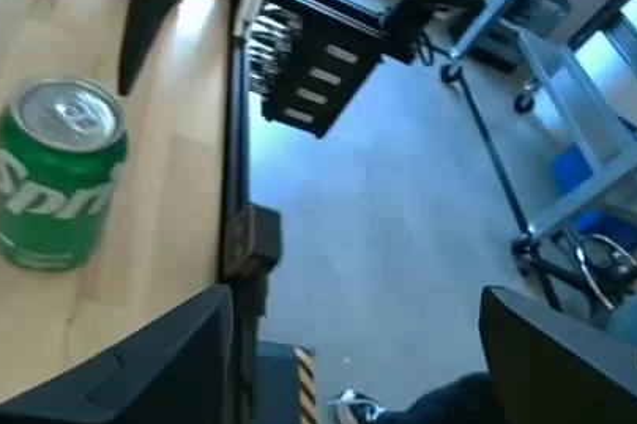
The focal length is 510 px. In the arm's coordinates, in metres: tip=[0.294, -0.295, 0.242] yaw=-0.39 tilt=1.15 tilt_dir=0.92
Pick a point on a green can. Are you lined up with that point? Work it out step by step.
Green can: pixel (62, 139)
Going straight down, the gripper lands: below the picture
Offset right in the picture ≈ -0.080 m
Offset up in the picture ≈ 0.134 m
Picture right, in the arm's axes = (cos(yaw), sin(yaw)) = (cos(-0.39), sin(-0.39)) = (0.925, -0.380)
Picture up, in the arm's axes = (-sin(yaw), cos(yaw)) = (0.380, 0.925)
Move = offset right × picture right + offset up × picture up = -0.080 × (0.925, -0.380) + 0.134 × (0.380, 0.925) = (-0.023, 0.154) m
New position = tip + move = (0.294, -0.295) + (-0.023, 0.154) = (0.271, -0.141) m
Length of the move = √((-0.023)² + 0.154²) = 0.156 m
Lined up (within 0.02 m)? 0.156 ≥ 0.02, so no
